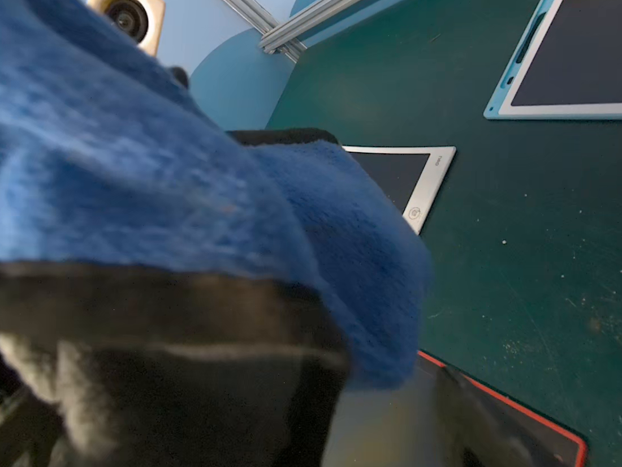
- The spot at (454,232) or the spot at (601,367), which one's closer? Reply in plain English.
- Checking the spot at (601,367) against the spot at (454,232), the one with less depth is the spot at (601,367).
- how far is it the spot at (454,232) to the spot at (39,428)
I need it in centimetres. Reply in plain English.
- The actual distance between the spot at (454,232) and the spot at (39,428) is close to 37.6 centimetres.
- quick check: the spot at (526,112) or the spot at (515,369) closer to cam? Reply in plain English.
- For the spot at (526,112) versus the spot at (515,369), closer to the camera is the spot at (515,369).
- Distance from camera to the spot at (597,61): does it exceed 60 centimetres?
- no
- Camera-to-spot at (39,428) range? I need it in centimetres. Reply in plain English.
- The spot at (39,428) is at a depth of 8.4 centimetres.
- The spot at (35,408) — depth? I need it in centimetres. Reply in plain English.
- From the lens, the spot at (35,408) is about 8.1 centimetres away.
